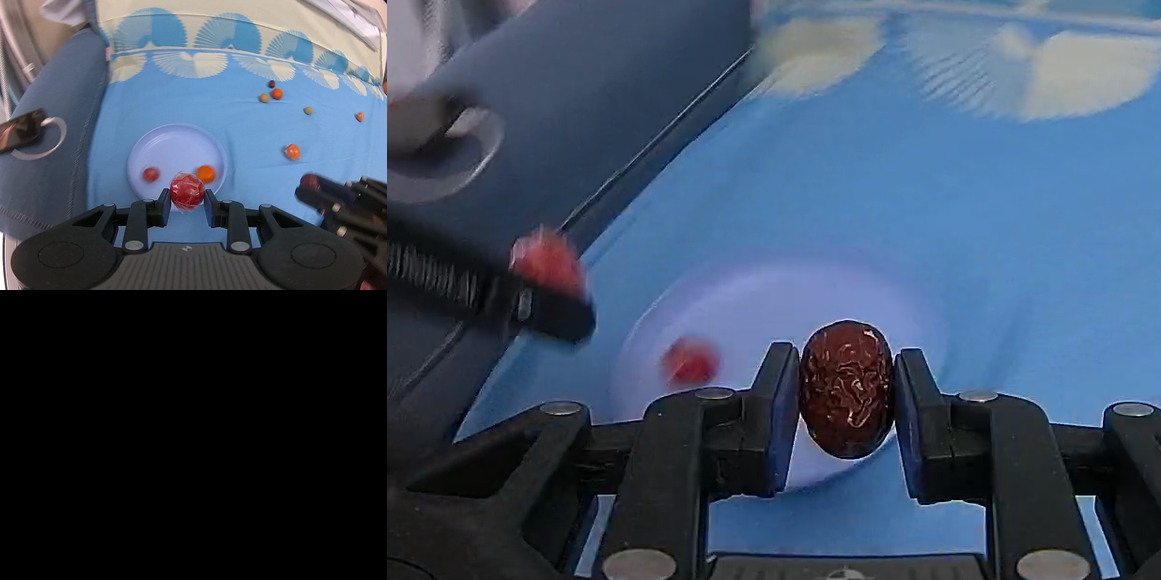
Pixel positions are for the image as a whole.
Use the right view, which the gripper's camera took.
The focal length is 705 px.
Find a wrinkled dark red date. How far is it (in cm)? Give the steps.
Pixel: (845, 387)
Edge pixels: (846, 320), (846, 459)
Span in pixels = 459 − 320 = 139 px
Actual span ≈ 2.7 cm
Depth = focal length × actual span ÷ span in pixels = 705 × 2.7 ÷ 139 = 13.7 cm
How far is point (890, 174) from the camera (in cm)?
57.3
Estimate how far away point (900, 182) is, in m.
0.560
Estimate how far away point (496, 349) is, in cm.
43.6
